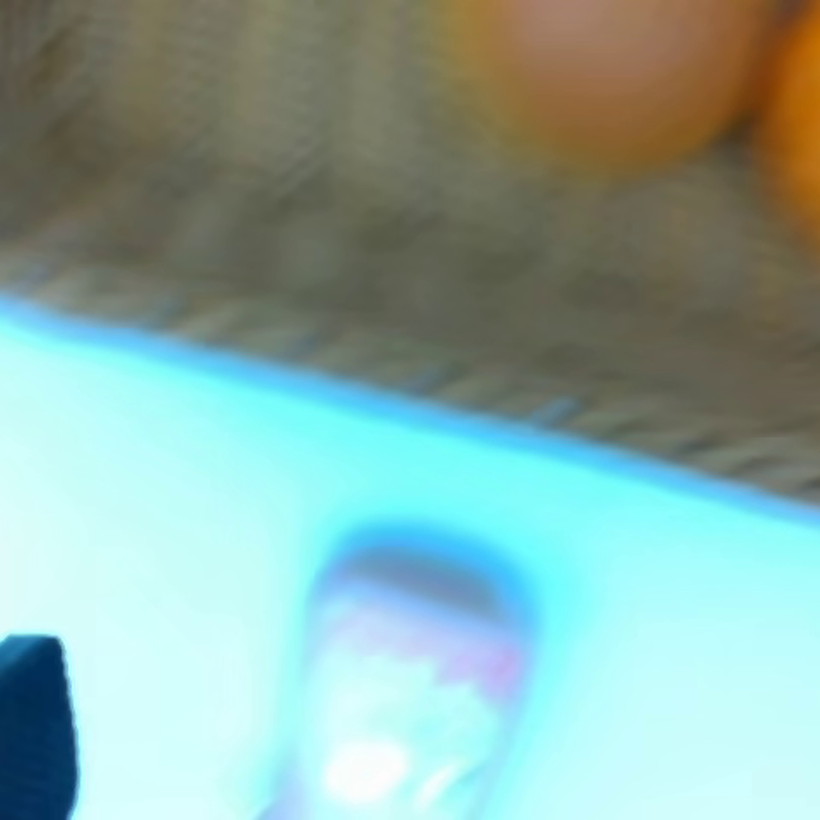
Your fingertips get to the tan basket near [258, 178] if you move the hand 42 mm left, 33 mm up and 149 mm forward.
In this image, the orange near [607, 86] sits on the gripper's right.
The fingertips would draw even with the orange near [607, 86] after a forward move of 133 mm.
